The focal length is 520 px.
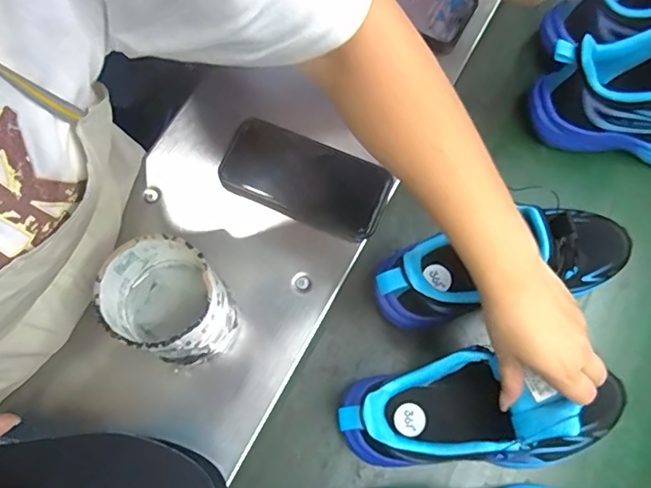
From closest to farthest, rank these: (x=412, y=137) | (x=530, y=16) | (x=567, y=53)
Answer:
1. (x=412, y=137)
2. (x=567, y=53)
3. (x=530, y=16)

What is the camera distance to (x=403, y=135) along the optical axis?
308mm

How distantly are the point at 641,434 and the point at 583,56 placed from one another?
34.9 centimetres

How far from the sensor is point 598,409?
445 mm

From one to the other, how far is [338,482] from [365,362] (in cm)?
10.8

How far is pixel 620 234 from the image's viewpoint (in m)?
0.488

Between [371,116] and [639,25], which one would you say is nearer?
[371,116]

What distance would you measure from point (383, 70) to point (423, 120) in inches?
1.44

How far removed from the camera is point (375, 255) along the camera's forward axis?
1.701ft

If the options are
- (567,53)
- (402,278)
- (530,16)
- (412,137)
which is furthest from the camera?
(530,16)

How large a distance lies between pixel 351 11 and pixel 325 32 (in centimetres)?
1.7

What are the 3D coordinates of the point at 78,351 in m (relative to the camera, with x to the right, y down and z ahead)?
(-0.233, 0.101, 0.493)

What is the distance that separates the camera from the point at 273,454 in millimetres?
477

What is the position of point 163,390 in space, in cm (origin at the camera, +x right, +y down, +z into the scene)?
(-16.0, 14.5, 51.8)

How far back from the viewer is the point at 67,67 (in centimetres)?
23.3

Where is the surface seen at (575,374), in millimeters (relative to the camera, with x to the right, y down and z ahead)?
(165, 86, 345)

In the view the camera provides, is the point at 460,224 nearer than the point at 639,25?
Yes

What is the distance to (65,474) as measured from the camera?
1.157ft

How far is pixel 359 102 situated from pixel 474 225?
4.07 inches

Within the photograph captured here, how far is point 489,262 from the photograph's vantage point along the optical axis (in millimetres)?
331

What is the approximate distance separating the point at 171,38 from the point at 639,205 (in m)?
0.500

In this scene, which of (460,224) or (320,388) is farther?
(320,388)

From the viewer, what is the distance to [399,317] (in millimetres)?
469
